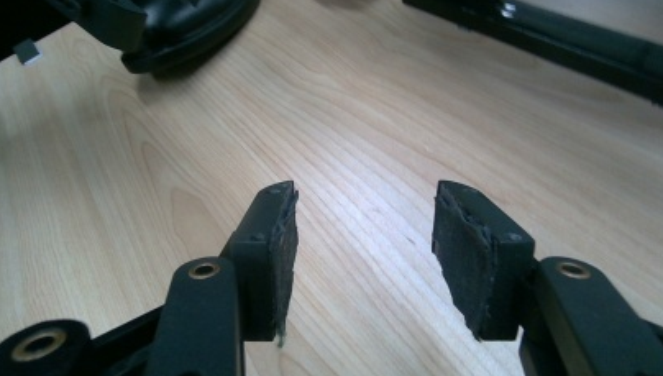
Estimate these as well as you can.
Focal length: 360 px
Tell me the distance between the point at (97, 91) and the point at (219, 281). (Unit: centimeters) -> It comes to 32.7 cm.
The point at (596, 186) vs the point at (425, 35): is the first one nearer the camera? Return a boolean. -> true
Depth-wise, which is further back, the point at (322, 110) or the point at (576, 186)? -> My answer is the point at (322, 110).
